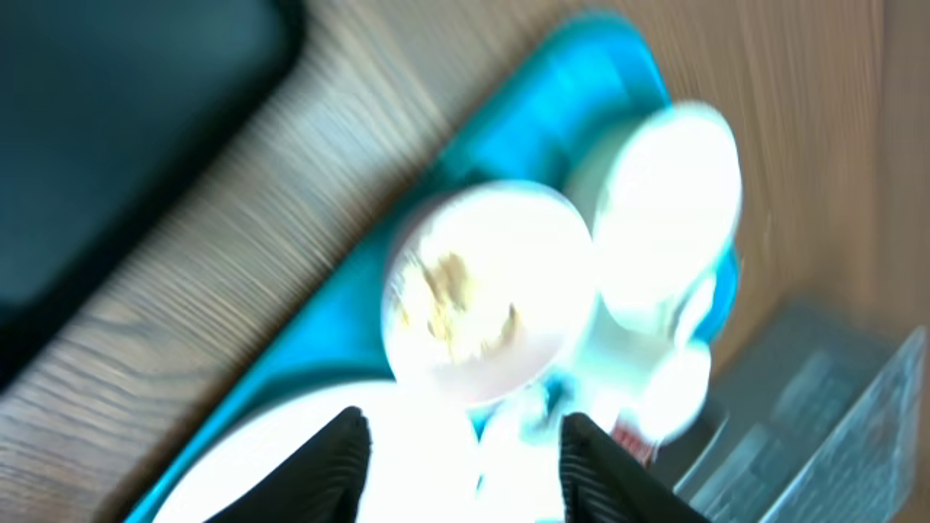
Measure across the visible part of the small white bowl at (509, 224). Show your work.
Real size: about 11.1 cm
Opposite edges: (384, 294), (595, 294)
Size in pixels = 595 - 384 = 211 px
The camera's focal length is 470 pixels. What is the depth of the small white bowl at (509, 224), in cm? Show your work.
Depth = focal length * real size / size in pixels = 470 * 11.1 / 211 = 24.7 cm
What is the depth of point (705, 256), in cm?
30.2
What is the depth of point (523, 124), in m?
0.258
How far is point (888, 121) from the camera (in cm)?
46.7
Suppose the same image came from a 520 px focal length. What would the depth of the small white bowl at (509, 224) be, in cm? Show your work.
Depth = focal length * real size / size in pixels = 520 * 11.1 / 211 = 27.4 cm
